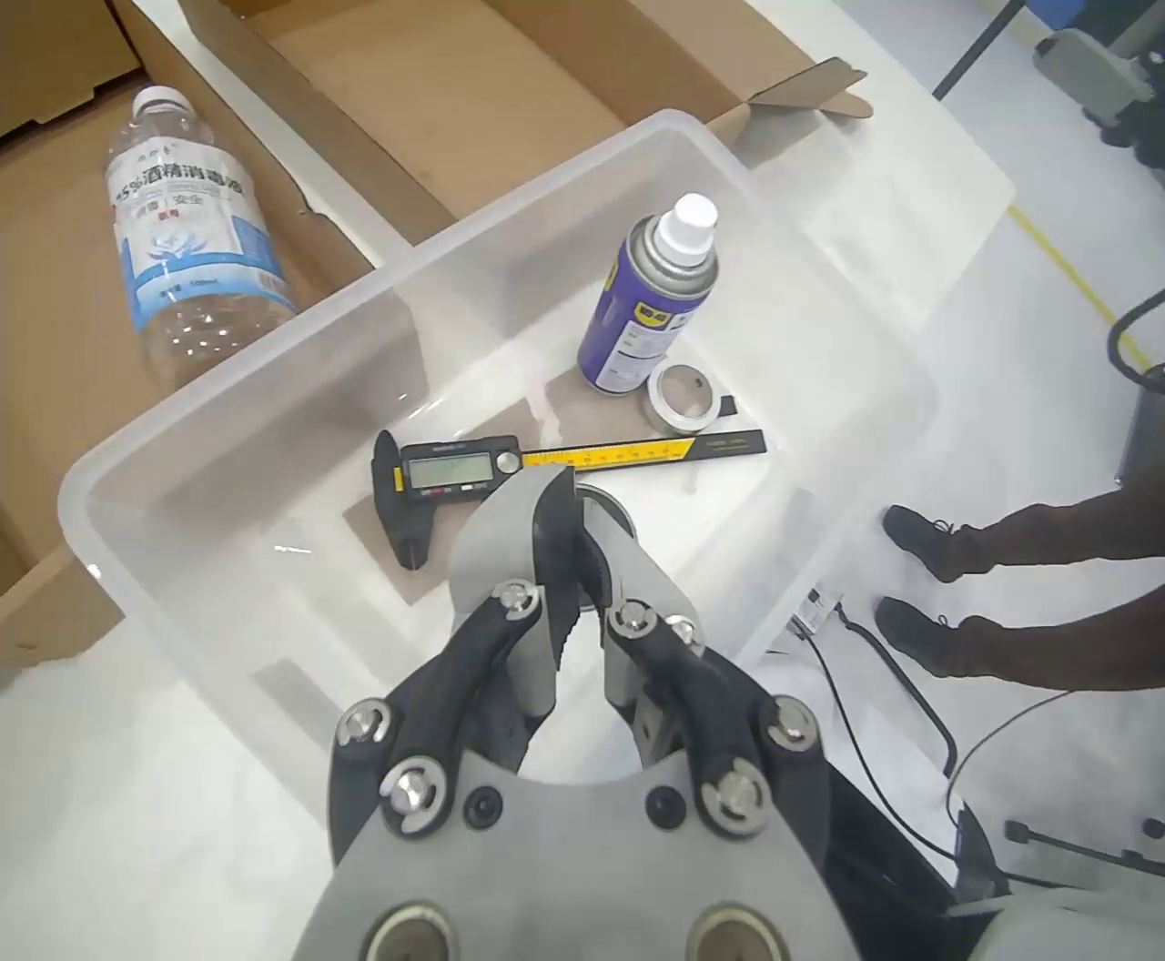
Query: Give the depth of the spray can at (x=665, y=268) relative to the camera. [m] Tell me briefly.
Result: Seen from the camera, the spray can at (x=665, y=268) lies at a depth of 0.176m.
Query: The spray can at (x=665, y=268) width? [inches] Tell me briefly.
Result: The width across the spray can at (x=665, y=268) works out to 1.6in.
